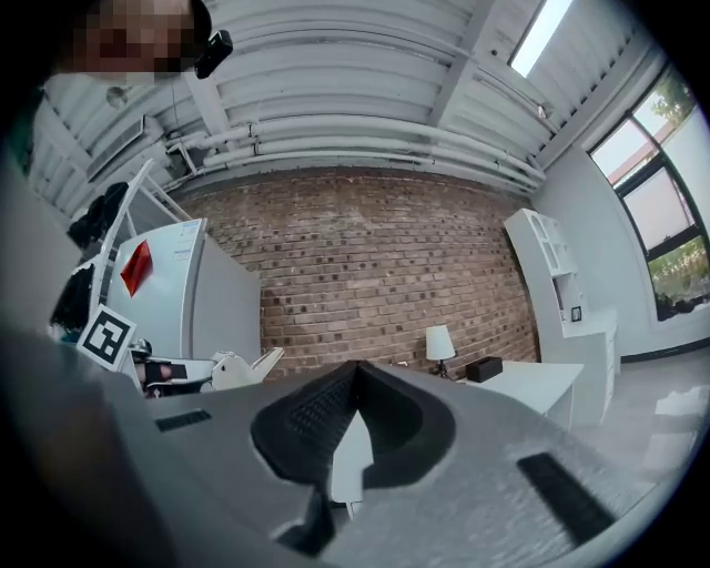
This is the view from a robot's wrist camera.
> the camera and pixel <436, 388> less than 100 millimetres apart?
yes
> the camera and pixel <318, 142> less than 500 millimetres apart?
no
> the camera and pixel <342, 321> less than 2300 millimetres apart?
yes
> the camera and pixel <468, 264> less than 700 millimetres apart?
no
> the camera and pixel <357, 256> less than 780 millimetres apart?
no
